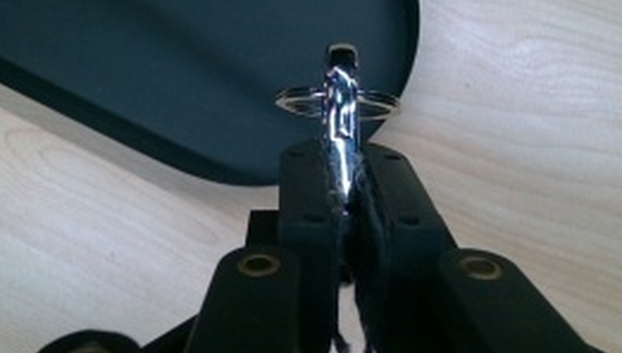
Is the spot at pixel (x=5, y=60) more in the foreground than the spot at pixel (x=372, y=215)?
no

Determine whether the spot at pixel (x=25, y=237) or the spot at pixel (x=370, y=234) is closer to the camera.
spot at pixel (x=370, y=234)

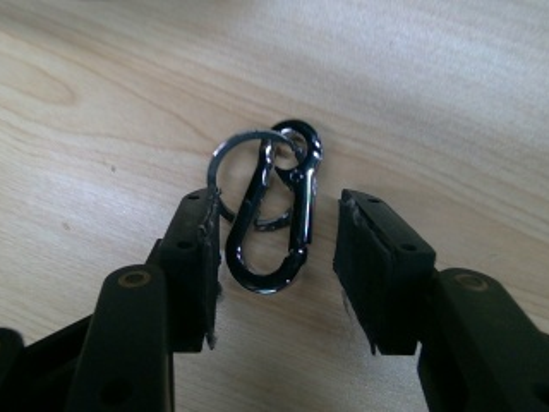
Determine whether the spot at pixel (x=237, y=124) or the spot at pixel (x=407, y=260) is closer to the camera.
spot at pixel (x=407, y=260)

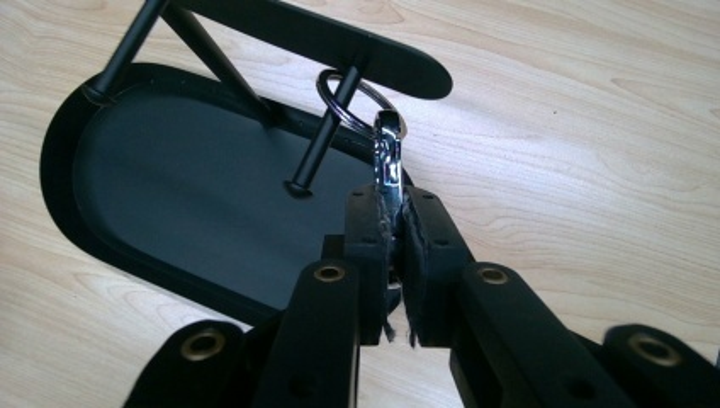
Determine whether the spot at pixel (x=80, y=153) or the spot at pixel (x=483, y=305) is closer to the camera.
spot at pixel (x=483, y=305)

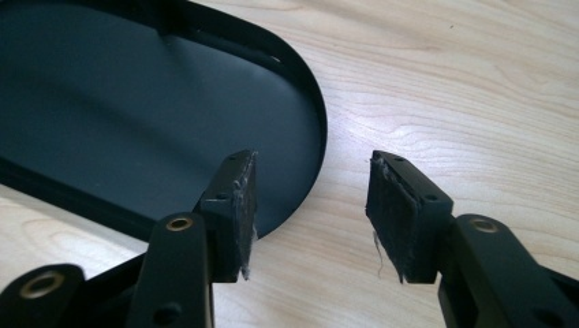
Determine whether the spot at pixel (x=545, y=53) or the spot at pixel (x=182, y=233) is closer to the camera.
spot at pixel (x=182, y=233)

